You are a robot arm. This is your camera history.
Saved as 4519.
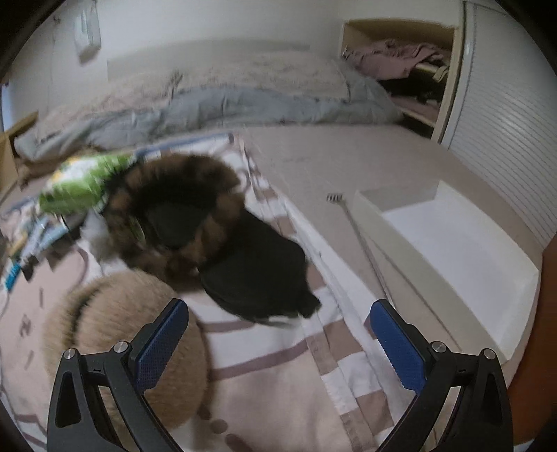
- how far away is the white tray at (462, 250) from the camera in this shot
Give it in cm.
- Roughly 27.7 cm.
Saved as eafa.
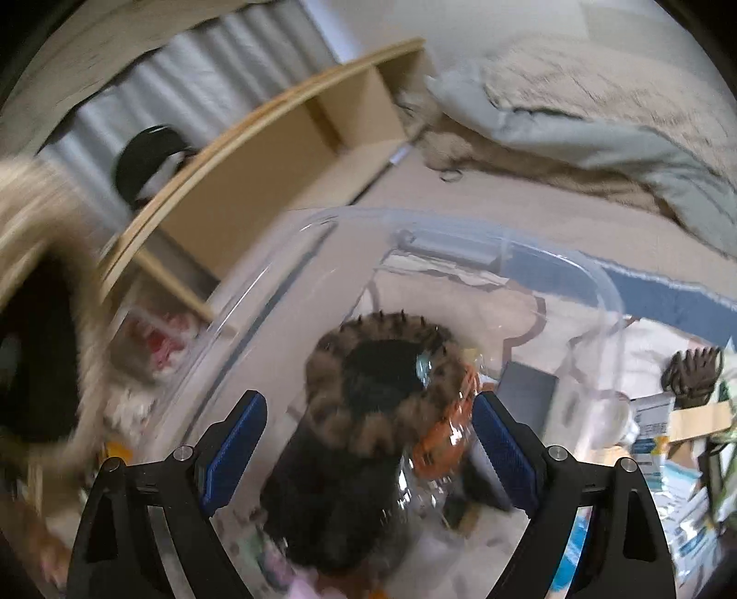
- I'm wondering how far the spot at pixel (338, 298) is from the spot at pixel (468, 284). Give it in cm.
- Roughly 21.6 cm.
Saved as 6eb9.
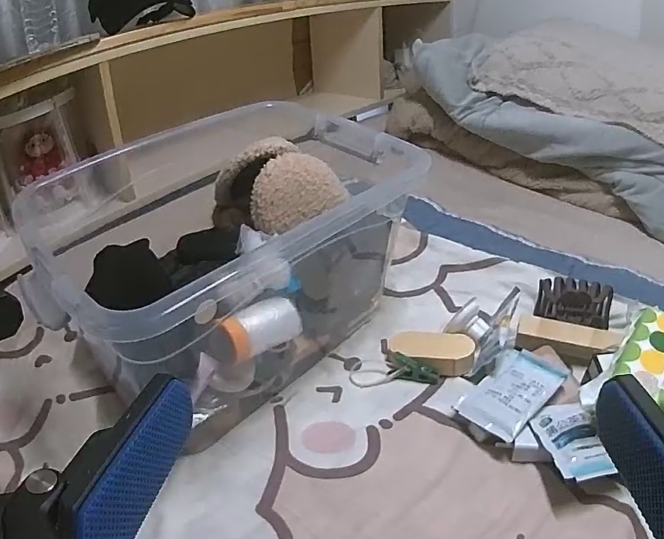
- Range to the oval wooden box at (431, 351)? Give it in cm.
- Roughly 48.5 cm.
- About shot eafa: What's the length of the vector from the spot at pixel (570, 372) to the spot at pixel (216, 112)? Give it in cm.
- Roughly 92.5 cm.
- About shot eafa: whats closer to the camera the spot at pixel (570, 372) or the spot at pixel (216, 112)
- The spot at pixel (570, 372).
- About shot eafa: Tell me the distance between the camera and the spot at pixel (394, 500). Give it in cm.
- Roughly 20.2 cm.
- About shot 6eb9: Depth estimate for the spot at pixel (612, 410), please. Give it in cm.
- Roughly 9.5 cm.
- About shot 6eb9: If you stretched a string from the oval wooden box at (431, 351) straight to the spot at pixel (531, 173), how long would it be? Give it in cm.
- Roughly 51.1 cm.
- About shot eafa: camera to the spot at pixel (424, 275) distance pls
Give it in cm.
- Roughly 40.0 cm.
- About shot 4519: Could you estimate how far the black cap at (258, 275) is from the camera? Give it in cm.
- Roughly 19.8 cm.
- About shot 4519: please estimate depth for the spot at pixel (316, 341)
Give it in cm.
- Roughly 16.6 cm.
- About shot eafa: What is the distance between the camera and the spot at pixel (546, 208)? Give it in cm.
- Roughly 41.8 cm.
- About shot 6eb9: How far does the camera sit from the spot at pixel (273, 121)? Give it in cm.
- Roughly 60.6 cm.
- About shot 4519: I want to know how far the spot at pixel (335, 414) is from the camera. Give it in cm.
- Roughly 12.1 cm.
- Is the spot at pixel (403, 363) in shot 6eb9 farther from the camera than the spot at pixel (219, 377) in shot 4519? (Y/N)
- Y.
